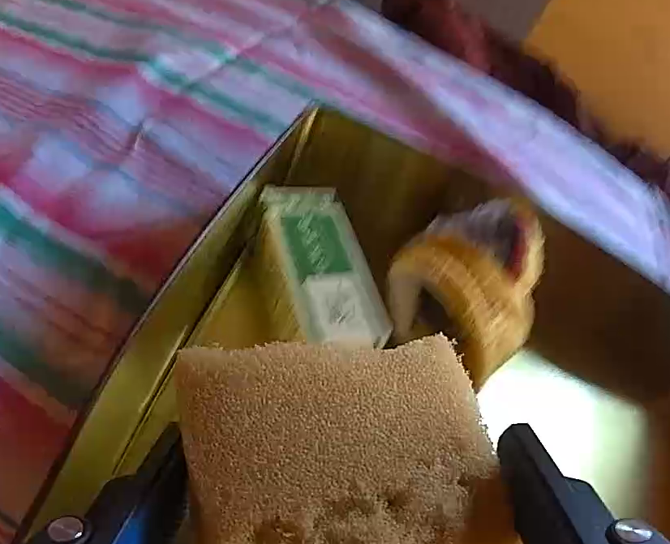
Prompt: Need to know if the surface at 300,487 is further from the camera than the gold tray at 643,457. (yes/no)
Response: No

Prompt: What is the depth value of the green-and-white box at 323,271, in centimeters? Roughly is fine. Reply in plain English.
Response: The estimated depth of the green-and-white box at 323,271 from the camera is 18 cm.

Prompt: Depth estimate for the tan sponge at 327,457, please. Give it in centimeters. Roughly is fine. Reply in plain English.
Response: The tan sponge at 327,457 has a depth from the camera of 10 cm.

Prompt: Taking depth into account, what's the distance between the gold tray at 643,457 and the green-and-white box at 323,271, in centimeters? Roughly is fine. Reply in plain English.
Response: The green-and-white box at 323,271 lies at a distance from the gold tray at 643,457 of about 19 cm.

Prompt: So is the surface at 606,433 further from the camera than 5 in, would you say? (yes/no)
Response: Yes

